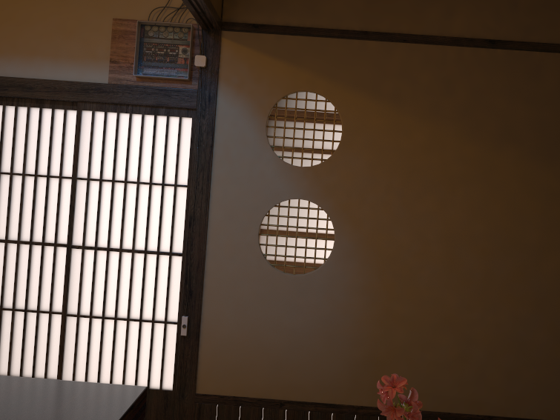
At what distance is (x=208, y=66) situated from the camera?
11.8 ft

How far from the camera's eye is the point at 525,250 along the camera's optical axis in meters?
3.55

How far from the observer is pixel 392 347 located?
3611mm

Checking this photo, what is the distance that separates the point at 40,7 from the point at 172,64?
80 cm

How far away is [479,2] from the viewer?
3520 millimetres

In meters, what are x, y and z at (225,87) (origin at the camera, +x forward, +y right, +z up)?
(3.61, -0.30, 0.68)

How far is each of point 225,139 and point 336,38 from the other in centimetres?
82

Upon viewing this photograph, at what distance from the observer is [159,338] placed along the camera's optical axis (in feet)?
17.8

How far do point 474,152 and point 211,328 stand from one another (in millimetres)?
1731

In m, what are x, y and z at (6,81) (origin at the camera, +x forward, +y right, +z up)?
(3.66, -1.51, 0.71)

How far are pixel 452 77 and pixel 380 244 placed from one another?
3.28ft

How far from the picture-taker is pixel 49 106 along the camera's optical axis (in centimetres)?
371

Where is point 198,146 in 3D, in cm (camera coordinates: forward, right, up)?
(362, -45, 35)

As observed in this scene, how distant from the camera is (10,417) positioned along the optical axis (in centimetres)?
174

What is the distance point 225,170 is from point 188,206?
0.29 m

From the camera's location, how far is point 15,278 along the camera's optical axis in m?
3.75

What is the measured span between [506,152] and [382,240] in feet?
2.74

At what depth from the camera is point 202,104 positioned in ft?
11.8
